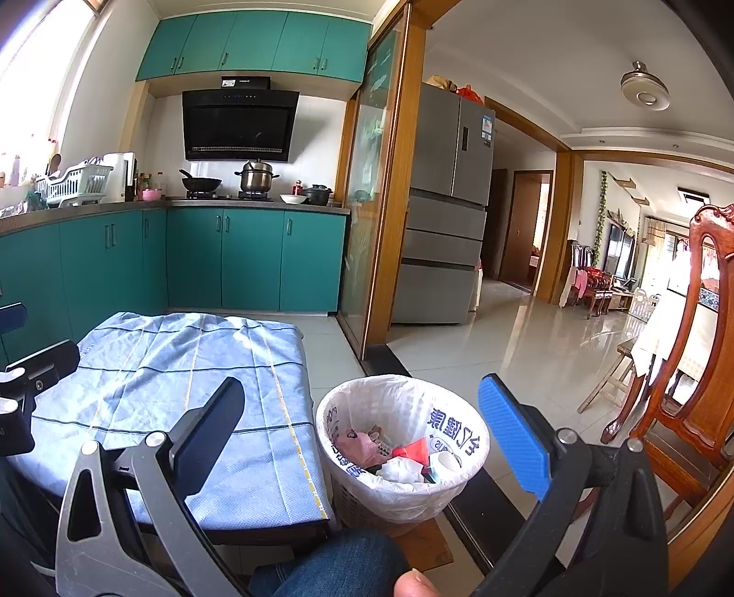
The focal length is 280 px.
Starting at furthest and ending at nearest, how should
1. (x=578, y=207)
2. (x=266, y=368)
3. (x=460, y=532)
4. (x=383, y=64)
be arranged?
(x=578, y=207) → (x=383, y=64) → (x=460, y=532) → (x=266, y=368)

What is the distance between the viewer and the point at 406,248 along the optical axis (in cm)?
187.9

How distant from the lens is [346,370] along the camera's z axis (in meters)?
1.41

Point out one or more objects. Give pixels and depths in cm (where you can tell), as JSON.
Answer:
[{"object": "trash bin", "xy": [403, 459], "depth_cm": 37.9}, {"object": "blue checked cloth", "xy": [183, 391], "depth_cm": 37.1}, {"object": "grey fridge", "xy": [449, 207], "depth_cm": 186.9}, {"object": "carved wooden chair", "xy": [688, 368]}]

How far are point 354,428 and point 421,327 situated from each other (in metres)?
1.68

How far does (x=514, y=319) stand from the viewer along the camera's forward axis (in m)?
2.57

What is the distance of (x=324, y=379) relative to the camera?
51.21 inches

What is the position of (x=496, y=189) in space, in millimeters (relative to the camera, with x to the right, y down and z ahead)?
(2368, -1934, 4381)

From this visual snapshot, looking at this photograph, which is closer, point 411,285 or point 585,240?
point 411,285

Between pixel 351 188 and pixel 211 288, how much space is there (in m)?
1.22

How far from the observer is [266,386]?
435mm

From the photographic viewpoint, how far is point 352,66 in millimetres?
1561

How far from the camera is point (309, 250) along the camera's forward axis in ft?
6.11

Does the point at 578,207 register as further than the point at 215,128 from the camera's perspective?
Yes

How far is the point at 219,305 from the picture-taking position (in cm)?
179.2

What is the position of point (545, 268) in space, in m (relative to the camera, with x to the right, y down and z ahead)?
(2.719, -0.437, 3.594)

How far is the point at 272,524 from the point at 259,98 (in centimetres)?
220.7

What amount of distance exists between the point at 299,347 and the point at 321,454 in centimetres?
27.8
